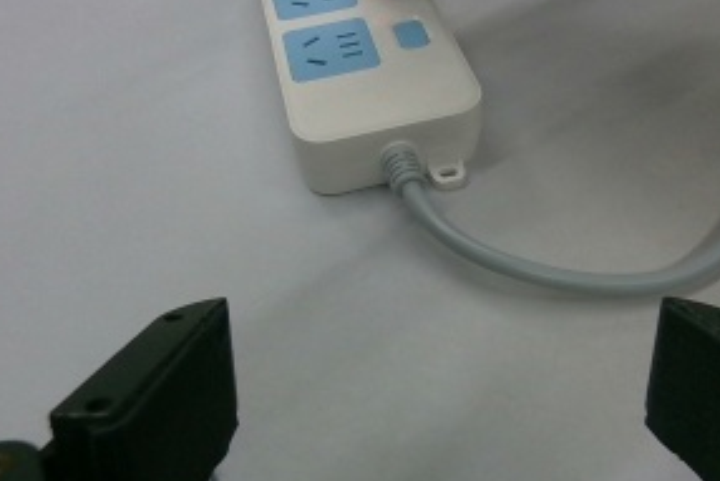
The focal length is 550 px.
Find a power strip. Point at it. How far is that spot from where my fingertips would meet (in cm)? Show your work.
Where the fingertips would meet: at (447, 326), depth ≈ 11.4 cm
Power strip: at (376, 76), depth ≈ 20.1 cm
Forward = object depth − fingertip depth = 20.1 − 11.4 = 8.7 cm
Right of the fingertips ≈ -1.9 cm
Down from the fingertips ≈ -8.6 cm
Distance = √(forward² + right² + down²) = √(8.7² + (-1.9)² + (-8.6)²) = 12.4 cm
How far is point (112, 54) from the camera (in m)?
0.270
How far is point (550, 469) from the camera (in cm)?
15.1
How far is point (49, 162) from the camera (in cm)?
23.1
